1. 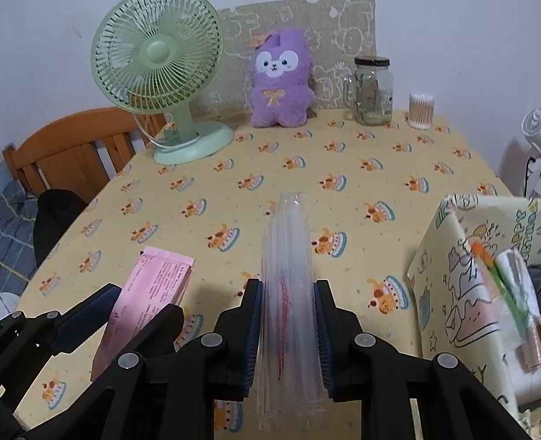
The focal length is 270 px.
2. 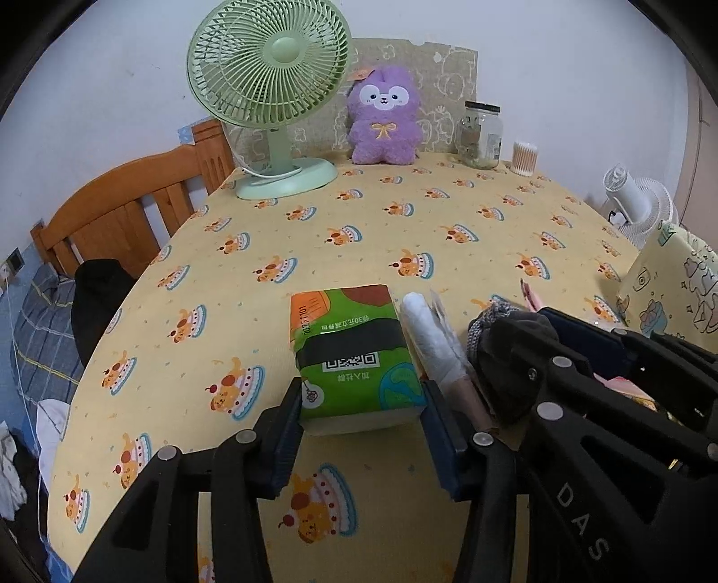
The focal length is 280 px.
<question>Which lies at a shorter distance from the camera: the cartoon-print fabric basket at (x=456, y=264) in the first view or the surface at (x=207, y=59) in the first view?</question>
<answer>The cartoon-print fabric basket at (x=456, y=264) in the first view.</answer>
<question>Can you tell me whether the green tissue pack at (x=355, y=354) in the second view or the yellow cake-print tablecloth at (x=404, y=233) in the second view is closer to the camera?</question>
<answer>The green tissue pack.</answer>
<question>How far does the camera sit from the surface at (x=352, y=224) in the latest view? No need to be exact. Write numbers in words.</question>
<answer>Twenty-eight centimetres.</answer>
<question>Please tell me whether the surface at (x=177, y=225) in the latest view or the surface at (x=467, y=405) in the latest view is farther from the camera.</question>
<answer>The surface at (x=177, y=225) in the latest view.</answer>
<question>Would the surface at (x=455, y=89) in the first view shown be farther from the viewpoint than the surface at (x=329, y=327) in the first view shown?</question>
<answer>Yes.</answer>
